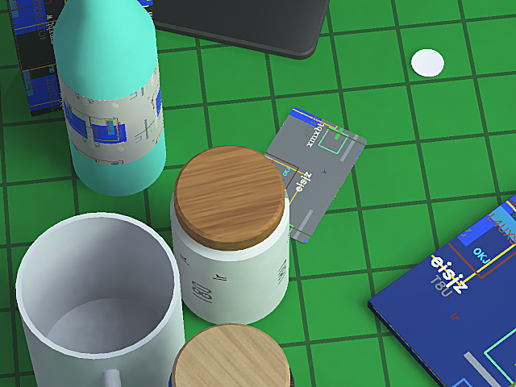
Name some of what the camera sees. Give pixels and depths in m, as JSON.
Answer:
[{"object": "coin", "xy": [427, 63], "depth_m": 1.358}]

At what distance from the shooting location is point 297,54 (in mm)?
1356

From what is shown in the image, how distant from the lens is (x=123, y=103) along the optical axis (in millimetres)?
1219

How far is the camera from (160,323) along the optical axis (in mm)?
1150

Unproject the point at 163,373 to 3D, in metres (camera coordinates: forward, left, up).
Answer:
(1.195, 0.055, -0.104)

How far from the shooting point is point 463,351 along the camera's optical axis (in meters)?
1.25

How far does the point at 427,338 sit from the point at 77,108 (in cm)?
25.2

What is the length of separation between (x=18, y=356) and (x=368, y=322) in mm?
214

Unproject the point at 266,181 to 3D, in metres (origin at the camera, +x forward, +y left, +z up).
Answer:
(1.189, -0.005, 0.007)

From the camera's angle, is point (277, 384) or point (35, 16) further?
point (35, 16)

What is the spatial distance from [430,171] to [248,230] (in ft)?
0.62

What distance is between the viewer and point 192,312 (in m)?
1.27

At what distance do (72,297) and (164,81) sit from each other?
0.17 metres

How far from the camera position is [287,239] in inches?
47.91

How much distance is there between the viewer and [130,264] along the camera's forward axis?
4.032 ft

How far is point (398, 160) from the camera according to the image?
1.32 m

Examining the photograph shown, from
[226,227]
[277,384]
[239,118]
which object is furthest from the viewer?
[239,118]

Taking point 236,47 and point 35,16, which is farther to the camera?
point 236,47
